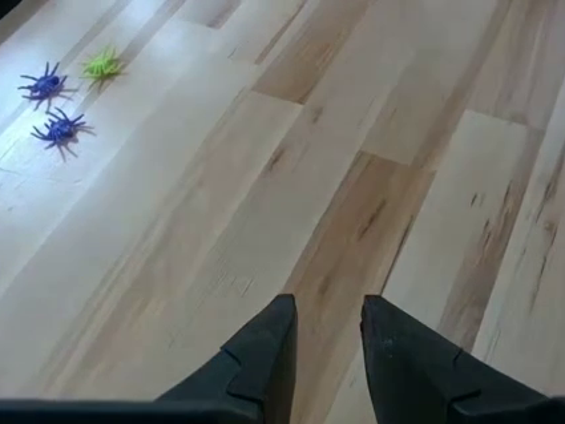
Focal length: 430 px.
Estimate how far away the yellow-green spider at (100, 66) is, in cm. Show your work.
Actual size ≈ 2.6 cm
Edges: (85, 75), (118, 58)
Size in pixels = √((118 - 85)² + (75 - 58)²) = 37 px
Distance from the camera = focal length × actual size / size in pixels = 430 × 2.6 / 37 = 30.2 cm
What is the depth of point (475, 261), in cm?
20.2
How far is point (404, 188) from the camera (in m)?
0.23
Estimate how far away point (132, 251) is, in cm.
22.8
